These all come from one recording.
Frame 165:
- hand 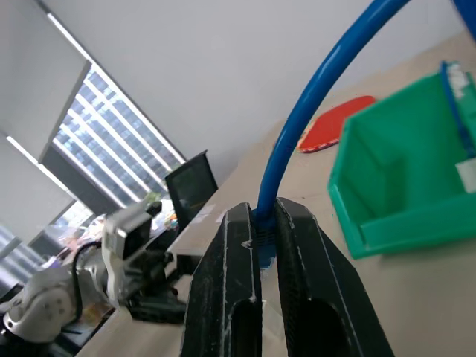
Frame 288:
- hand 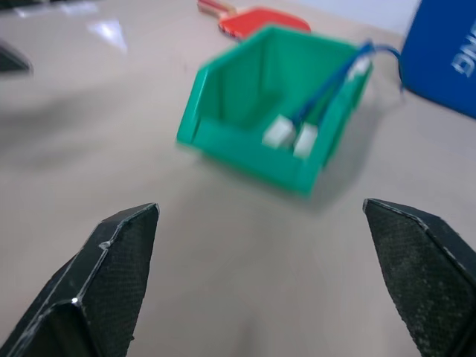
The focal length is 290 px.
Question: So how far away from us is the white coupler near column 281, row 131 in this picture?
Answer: 25.3 centimeters.

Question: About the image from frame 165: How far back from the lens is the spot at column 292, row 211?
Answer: I'd estimate 8.2 centimeters.

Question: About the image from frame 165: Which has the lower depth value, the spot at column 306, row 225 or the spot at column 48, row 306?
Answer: It's the spot at column 306, row 225.

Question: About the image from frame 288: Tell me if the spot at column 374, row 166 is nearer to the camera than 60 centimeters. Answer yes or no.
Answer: Yes

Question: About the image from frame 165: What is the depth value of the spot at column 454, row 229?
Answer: Its depth is about 19.9 centimeters.

